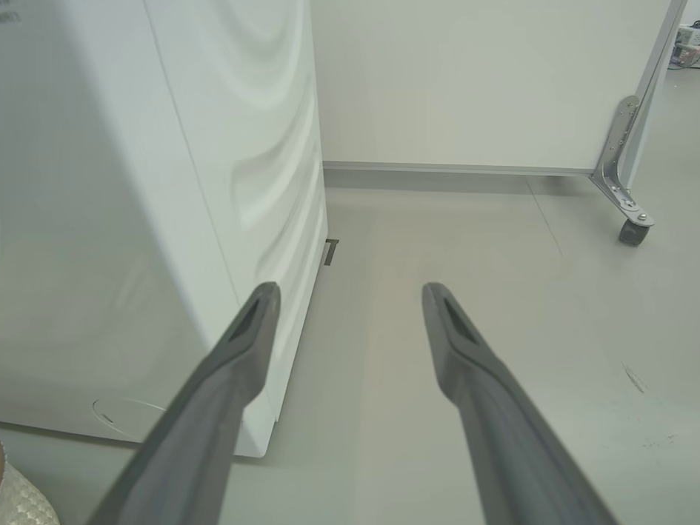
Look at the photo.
1. Work out which of the spot at 354,38 and the spot at 152,328 is closer to the camera.
The spot at 152,328 is in front.
2. need distance the spot at 354,38 to the spot at 57,435
Use centimetres.
Best guess: 78.7 centimetres.
3. Guess how far the spot at 57,435 is from the lens. Use centimetres.
Approximately 42.5 centimetres.
